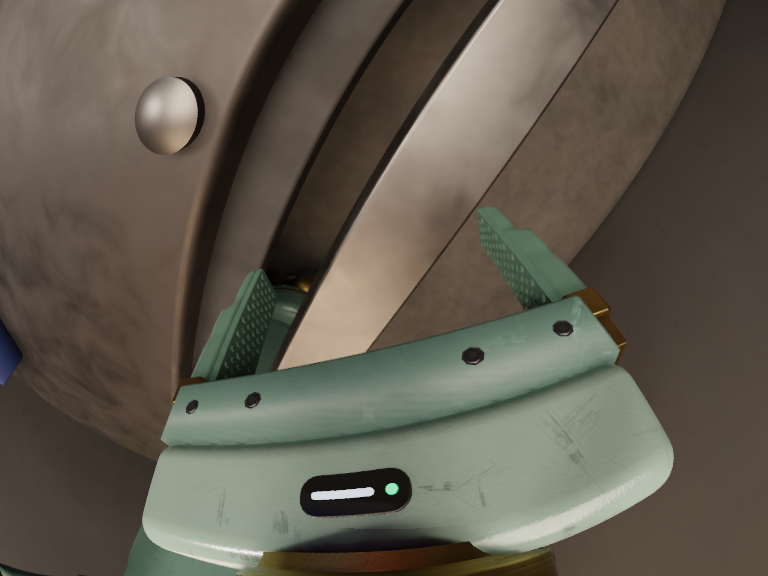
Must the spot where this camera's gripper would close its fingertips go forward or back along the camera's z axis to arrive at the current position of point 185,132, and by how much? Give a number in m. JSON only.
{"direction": "back", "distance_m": 0.041}

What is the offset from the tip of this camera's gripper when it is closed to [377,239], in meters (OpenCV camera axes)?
(0.003, -0.012, 0.029)

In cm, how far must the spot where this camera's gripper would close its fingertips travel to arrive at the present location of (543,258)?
8.3

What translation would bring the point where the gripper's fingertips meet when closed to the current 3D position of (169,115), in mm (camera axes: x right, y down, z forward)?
(-92, -63, -50)

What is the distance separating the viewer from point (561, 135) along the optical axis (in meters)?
0.799

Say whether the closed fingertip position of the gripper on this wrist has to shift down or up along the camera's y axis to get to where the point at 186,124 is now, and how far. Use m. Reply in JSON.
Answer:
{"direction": "up", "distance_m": 0.060}

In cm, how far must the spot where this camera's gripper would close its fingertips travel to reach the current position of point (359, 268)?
4.1

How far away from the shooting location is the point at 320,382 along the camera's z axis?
0.064 meters

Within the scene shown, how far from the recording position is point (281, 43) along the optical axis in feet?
0.368

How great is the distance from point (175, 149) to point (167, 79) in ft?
0.119

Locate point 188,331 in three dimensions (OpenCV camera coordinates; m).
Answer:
(-0.158, 0.035, 0.212)

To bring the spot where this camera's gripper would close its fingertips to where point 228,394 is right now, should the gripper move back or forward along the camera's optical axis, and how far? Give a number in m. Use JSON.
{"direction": "back", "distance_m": 0.085}

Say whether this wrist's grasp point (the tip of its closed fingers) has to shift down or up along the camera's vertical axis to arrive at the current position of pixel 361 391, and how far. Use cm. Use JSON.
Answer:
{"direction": "down", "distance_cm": 3.8}

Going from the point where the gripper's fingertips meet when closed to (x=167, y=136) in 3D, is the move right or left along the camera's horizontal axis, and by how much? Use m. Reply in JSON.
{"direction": "left", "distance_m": 0.096}

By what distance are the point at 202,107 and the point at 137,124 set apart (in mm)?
38

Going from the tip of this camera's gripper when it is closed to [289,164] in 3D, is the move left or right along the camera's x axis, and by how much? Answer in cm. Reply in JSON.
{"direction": "left", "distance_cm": 5.5}

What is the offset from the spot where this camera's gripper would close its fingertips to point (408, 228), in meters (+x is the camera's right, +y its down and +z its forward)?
(0.021, -0.018, 0.026)

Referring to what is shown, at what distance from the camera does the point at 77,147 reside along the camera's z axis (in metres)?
0.106

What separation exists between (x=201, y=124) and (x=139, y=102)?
1.52 inches

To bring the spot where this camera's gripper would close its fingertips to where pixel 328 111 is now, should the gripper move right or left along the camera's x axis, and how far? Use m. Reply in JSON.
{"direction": "left", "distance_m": 0.027}
